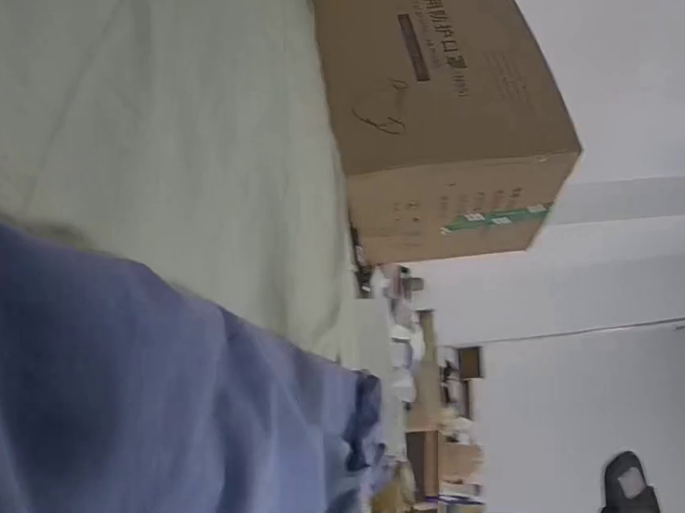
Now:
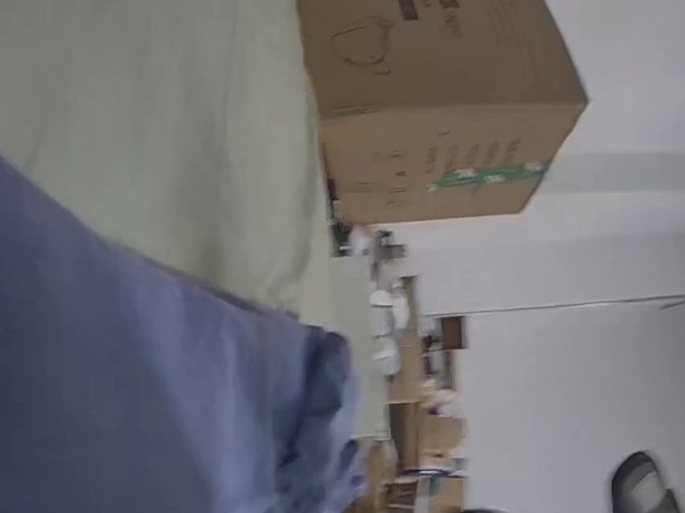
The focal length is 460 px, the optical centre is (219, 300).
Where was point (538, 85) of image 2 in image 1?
[537, 137]
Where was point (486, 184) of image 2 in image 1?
[493, 226]
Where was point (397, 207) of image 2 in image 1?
[414, 248]
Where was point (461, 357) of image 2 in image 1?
[478, 385]
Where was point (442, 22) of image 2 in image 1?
[451, 81]
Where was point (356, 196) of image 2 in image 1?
[376, 240]
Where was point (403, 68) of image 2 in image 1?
[416, 128]
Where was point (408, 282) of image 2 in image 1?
[424, 316]
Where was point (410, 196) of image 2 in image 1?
[424, 238]
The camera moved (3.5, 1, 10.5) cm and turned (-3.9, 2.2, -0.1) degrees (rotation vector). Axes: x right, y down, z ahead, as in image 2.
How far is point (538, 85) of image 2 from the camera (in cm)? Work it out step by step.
Match in image 1: (537, 137)
Lens distortion: too large to triangulate
Estimated depth: about 59.0 cm
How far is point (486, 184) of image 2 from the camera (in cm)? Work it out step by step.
Match in image 1: (493, 226)
Lens distortion: too large to triangulate
Estimated depth: about 89.3 cm
